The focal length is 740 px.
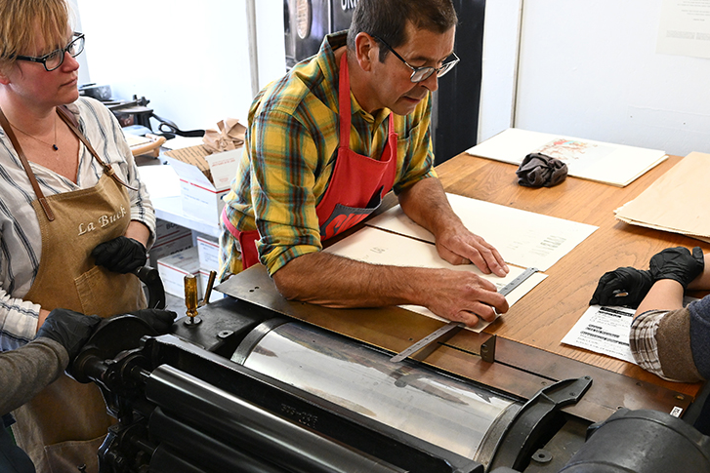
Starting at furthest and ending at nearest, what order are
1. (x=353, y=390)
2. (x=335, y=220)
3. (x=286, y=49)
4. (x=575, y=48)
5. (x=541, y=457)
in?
(x=286, y=49)
(x=575, y=48)
(x=335, y=220)
(x=353, y=390)
(x=541, y=457)

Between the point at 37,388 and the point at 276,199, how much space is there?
2.20ft

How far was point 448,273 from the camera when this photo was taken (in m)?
1.54

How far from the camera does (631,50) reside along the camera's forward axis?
2724 mm

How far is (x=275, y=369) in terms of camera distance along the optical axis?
1.29 meters

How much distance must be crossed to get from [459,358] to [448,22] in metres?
0.75

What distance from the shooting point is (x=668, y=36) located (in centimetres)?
263

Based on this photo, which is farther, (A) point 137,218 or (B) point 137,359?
(A) point 137,218

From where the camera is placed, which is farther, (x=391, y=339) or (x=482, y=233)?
(x=482, y=233)

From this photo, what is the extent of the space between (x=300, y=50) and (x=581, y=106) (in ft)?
4.80

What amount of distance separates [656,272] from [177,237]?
289cm

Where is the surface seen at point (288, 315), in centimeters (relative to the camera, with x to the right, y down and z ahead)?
(-14, 16, 150)

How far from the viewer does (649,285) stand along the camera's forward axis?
5.14ft

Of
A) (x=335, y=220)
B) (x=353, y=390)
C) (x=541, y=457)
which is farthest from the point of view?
(x=335, y=220)

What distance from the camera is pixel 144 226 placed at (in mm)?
2018

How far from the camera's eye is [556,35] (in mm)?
2880

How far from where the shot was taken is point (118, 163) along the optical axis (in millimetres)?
1948

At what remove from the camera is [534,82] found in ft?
9.80

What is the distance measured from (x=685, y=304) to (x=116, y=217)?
1.35 metres

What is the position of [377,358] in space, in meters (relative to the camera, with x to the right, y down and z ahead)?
(0.04, 0.22, 1.32)

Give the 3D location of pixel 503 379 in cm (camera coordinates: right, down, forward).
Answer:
(26, 25, 127)

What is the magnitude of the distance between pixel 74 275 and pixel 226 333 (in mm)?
587

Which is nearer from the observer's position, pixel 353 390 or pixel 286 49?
pixel 353 390
